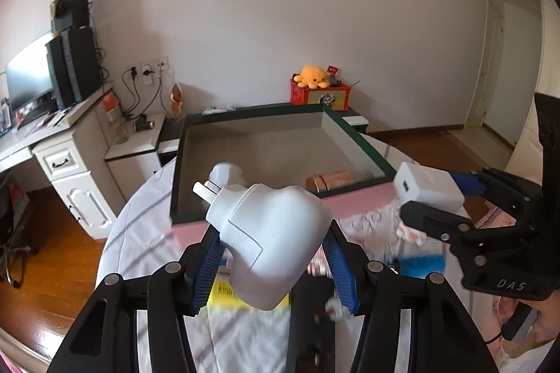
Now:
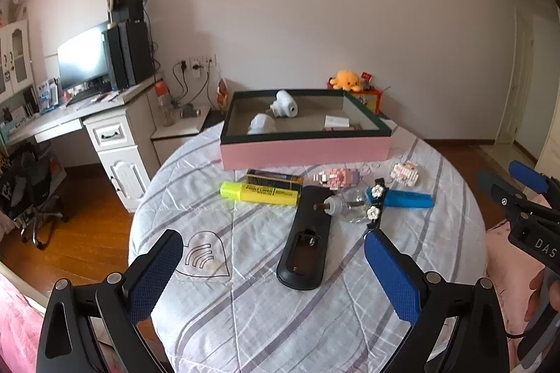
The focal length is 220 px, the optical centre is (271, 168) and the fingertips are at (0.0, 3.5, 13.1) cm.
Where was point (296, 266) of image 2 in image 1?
out of view
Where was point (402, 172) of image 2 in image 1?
[410, 231]
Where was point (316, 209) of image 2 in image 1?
[319, 321]
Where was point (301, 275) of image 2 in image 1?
out of view
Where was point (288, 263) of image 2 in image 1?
out of view
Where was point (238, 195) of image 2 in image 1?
[210, 301]
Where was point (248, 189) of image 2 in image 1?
[222, 292]
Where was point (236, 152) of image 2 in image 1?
[194, 233]
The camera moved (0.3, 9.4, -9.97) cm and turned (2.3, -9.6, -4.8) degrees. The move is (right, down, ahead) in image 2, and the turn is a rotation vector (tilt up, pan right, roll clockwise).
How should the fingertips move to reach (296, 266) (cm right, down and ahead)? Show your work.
Same point in image 1: out of view, so can't triangulate
Depth by eye ≈ 19.0 cm
Right of the camera ≈ 2.3 cm
Down from the camera ≈ 9.1 cm
Offset = (right, down, depth) - fingertips = (2.3, 9.1, 19.0) - (0.0, 3.5, 13.1) = (2.3, 5.6, 5.9) cm
Between the fingers? no
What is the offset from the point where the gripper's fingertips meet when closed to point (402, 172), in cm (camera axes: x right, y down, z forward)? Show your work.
Same point in image 1: (410, 231)
Lens distortion: too large to triangulate
Depth by eye ≈ 28.8 cm
Right of the camera ≈ 19.6 cm
Down from the camera ≈ 0.7 cm
Offset = (right, down, depth) - fingertips = (19.6, 0.7, 28.8) - (0.0, 3.5, 13.1) = (19.6, -2.8, 15.7) cm
Between the fingers? no
